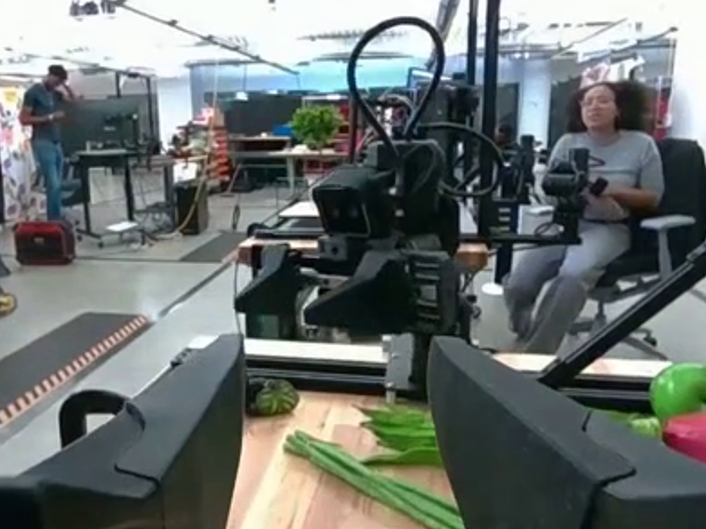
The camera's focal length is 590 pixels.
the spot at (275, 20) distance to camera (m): 5.23
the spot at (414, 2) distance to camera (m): 5.16
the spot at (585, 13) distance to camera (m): 4.92
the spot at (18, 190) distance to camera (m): 4.89
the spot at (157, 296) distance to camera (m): 3.91
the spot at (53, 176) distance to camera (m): 4.92
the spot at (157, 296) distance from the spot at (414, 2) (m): 3.37
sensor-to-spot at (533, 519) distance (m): 0.07
